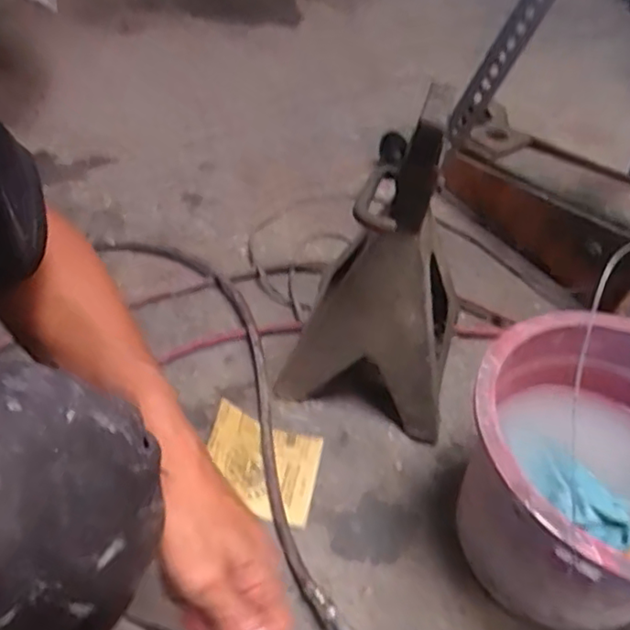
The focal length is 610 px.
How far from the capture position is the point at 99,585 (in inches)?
10.85

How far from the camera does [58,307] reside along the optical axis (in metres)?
0.403

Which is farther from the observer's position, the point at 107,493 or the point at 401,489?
the point at 401,489

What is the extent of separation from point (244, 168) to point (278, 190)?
0.348 feet

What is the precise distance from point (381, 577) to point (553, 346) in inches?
11.93

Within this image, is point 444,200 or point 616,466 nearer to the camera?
point 616,466

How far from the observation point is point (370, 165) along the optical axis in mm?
1262

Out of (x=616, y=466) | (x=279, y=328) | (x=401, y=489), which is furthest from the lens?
(x=279, y=328)

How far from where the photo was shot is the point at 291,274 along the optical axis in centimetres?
97.2

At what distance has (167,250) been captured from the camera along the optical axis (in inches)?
39.77

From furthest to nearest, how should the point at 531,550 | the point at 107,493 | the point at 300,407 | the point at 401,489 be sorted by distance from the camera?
the point at 300,407, the point at 401,489, the point at 531,550, the point at 107,493

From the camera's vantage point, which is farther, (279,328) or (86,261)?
(279,328)

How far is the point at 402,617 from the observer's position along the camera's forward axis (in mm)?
622

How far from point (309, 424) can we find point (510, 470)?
331 millimetres

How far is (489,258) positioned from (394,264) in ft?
1.342

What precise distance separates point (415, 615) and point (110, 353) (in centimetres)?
43.0

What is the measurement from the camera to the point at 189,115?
1438mm

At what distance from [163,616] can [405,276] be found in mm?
435

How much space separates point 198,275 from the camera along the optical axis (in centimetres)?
95.9

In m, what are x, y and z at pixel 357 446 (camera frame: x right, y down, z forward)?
(0.053, 0.165, 0.770)

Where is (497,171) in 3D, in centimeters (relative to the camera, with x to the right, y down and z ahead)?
(31.1, -24.4, 104.6)

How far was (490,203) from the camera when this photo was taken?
108.4 centimetres

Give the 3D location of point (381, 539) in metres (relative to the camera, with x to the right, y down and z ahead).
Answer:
(0.074, 0.249, 0.681)
